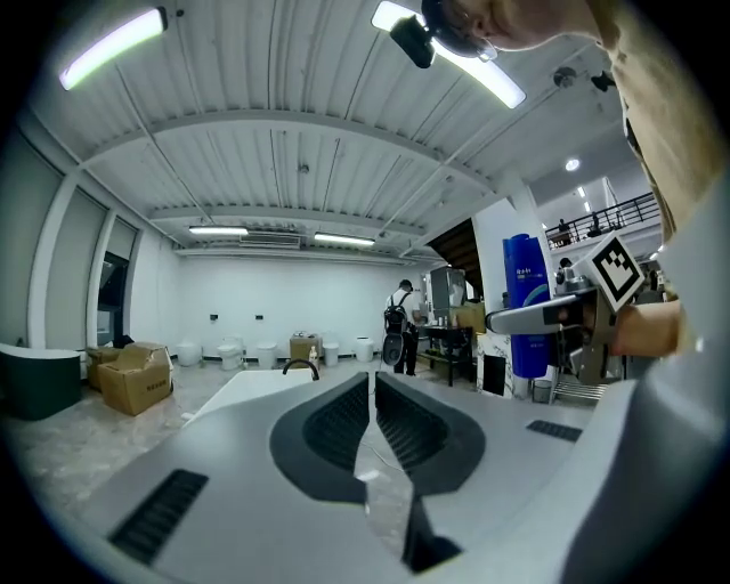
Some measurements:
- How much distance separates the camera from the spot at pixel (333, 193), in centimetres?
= 235.1
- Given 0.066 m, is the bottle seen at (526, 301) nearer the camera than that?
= No.
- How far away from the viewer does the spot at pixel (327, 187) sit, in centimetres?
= 221.7
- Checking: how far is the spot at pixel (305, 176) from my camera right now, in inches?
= 76.5
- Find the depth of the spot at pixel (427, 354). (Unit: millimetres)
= 2823
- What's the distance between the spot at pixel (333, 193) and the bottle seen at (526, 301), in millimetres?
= 2729
